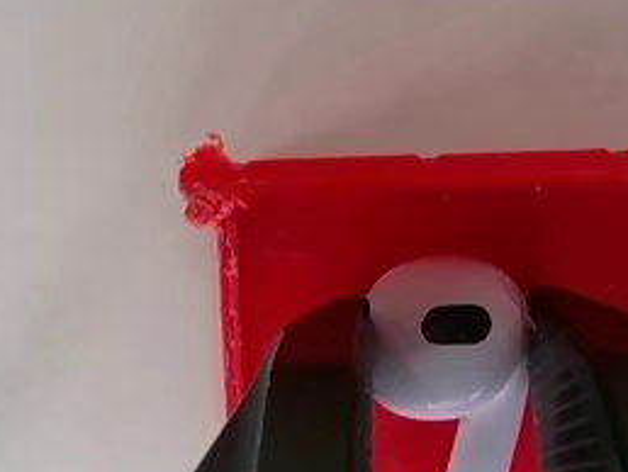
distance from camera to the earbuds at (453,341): 9 cm
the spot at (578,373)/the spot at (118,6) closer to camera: The spot at (578,373)
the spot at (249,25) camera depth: 11 cm
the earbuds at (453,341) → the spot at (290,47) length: 4 cm
